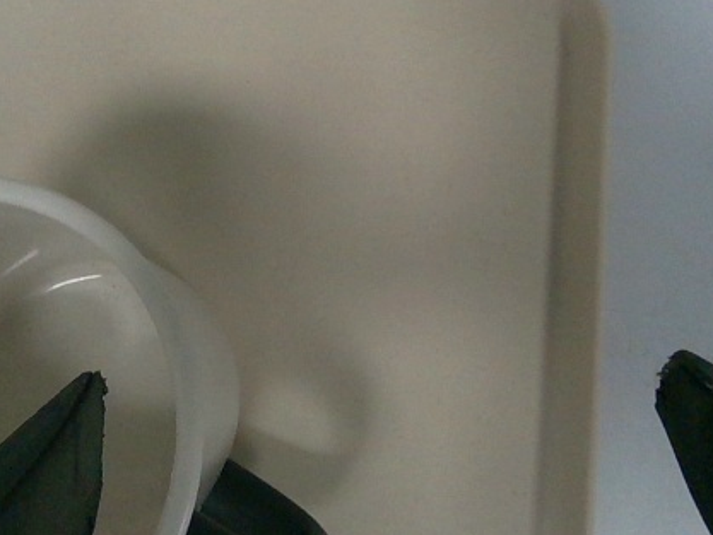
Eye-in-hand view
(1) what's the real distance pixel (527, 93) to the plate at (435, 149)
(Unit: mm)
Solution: 36 millimetres
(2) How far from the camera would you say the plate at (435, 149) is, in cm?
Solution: 21.8 centimetres
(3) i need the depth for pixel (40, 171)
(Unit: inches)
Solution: 8.4 inches
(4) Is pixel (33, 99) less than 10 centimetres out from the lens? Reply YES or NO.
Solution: NO
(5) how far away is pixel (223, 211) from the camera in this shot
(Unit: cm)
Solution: 21.2 centimetres
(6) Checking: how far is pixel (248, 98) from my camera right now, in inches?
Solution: 8.6 inches
